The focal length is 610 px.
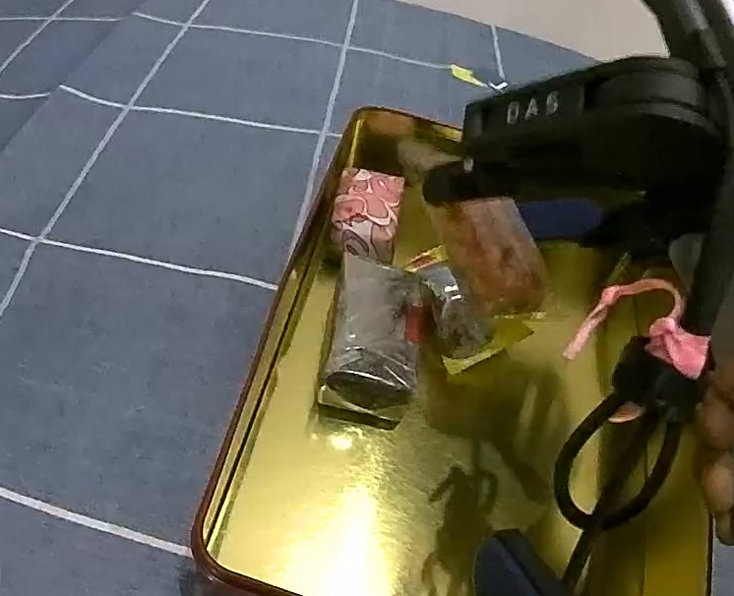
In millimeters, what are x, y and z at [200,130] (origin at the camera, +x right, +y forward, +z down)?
(-95, 340, -101)

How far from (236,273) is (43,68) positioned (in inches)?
9.69

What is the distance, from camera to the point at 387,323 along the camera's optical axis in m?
0.236

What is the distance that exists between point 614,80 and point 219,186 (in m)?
0.220

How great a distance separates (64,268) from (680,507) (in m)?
0.288

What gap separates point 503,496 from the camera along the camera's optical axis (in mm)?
230

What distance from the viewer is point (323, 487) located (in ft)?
0.712

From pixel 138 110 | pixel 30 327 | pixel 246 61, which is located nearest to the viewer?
pixel 30 327

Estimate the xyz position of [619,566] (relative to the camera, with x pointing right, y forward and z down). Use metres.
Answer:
(0.110, 0.219, 0.105)

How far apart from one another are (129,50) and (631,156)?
0.363 metres

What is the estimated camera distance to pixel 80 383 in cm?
22.4

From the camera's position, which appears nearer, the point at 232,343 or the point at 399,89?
the point at 232,343

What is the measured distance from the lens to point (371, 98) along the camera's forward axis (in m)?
0.392

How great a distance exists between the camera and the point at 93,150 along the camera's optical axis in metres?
0.313

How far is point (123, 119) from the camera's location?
0.337 m

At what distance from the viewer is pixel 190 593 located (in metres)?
0.182

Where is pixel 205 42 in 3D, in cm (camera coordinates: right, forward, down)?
(-11.0, 41.1, -19.2)

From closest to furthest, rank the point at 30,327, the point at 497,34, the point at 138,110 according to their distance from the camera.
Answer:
the point at 30,327
the point at 138,110
the point at 497,34

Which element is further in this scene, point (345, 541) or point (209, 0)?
point (209, 0)

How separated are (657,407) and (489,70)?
0.366 m

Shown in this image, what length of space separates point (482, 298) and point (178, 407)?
129 mm

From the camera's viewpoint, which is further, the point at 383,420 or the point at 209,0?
the point at 209,0

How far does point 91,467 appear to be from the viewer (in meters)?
0.203
